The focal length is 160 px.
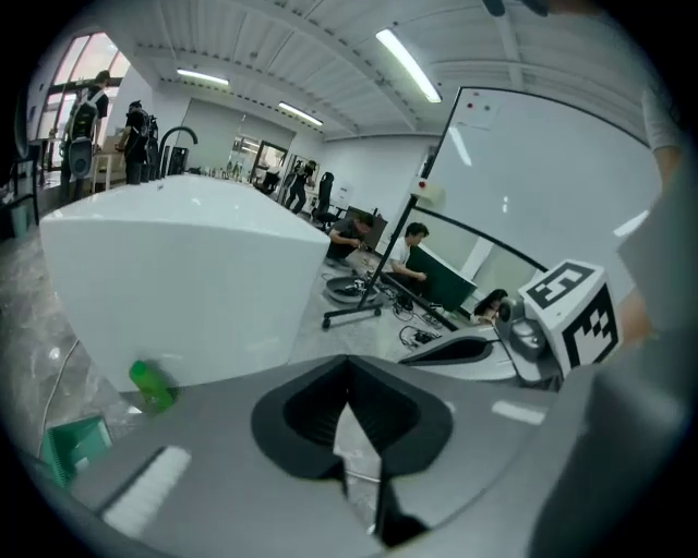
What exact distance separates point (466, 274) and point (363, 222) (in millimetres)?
2026

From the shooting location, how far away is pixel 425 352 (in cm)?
15.7

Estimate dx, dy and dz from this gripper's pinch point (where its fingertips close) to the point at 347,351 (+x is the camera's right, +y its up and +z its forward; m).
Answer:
(0.001, -0.343, 0.743)

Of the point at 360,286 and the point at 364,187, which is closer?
the point at 360,286

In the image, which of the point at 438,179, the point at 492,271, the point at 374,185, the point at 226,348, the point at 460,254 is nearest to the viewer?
the point at 226,348

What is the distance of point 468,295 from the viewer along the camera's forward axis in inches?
71.36

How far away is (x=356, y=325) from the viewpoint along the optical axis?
42.62 inches

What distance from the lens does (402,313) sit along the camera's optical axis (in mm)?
1480

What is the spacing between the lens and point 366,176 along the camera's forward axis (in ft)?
11.59

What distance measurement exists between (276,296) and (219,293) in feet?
0.49

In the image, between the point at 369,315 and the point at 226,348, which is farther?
the point at 369,315

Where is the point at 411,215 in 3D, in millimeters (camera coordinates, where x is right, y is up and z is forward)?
(1301, 1259, 3001)

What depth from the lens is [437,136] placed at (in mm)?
2362

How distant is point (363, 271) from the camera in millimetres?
2146

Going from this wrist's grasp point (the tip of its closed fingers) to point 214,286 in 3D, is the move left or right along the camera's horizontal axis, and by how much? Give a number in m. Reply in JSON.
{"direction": "left", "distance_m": 0.306}

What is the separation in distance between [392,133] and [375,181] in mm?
1139

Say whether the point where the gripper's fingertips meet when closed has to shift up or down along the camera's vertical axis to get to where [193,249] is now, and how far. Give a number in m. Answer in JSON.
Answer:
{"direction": "up", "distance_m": 0.112}

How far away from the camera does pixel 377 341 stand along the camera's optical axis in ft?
3.32

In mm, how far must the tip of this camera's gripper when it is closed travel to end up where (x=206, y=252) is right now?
349

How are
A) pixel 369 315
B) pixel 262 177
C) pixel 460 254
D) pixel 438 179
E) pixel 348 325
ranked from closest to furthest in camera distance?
1. pixel 438 179
2. pixel 348 325
3. pixel 369 315
4. pixel 460 254
5. pixel 262 177

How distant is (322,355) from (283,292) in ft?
1.54

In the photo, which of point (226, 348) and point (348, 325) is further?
point (348, 325)

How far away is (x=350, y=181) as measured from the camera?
12.674 feet

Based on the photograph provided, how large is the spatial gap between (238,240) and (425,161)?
3657 millimetres

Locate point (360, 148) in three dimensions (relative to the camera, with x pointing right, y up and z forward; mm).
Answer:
(379, 3349, 3574)

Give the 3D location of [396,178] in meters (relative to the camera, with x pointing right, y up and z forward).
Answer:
(1.067, 2.124, 3.069)

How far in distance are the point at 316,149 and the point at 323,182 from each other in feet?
10.96
